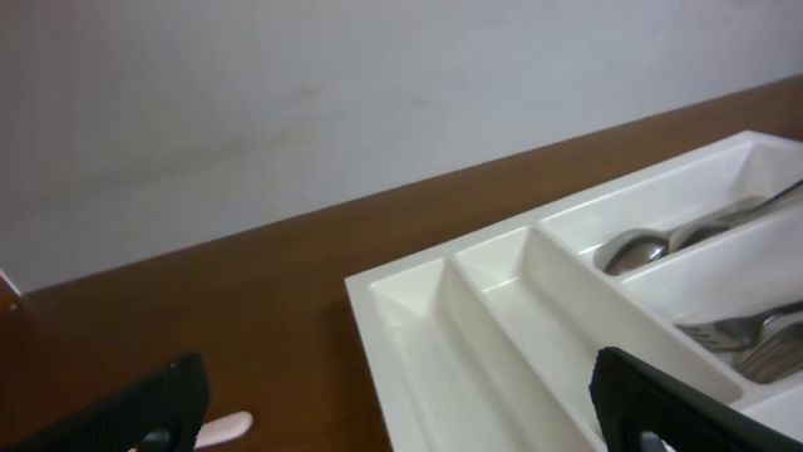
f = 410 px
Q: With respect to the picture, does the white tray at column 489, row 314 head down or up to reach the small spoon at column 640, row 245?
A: up
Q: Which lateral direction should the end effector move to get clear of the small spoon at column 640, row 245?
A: left
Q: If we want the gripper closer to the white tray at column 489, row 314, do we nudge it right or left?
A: right
